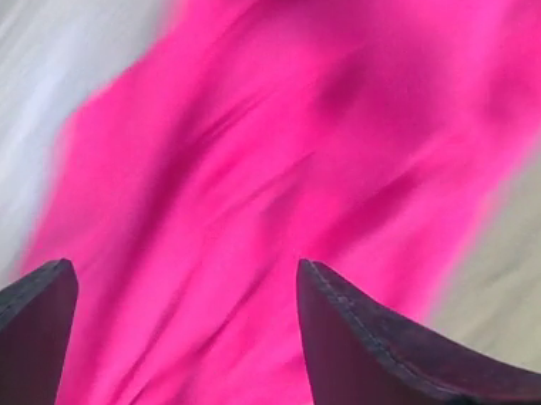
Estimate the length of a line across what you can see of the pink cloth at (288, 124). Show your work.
Real span: about 18.1 cm
Edges: (159, 43), (469, 239)
Span in the image = sqrt((469 - 159)^2 + (239 - 43)^2) = 367 px
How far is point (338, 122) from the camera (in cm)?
26.0
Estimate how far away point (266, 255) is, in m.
0.276
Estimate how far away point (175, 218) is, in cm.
26.9
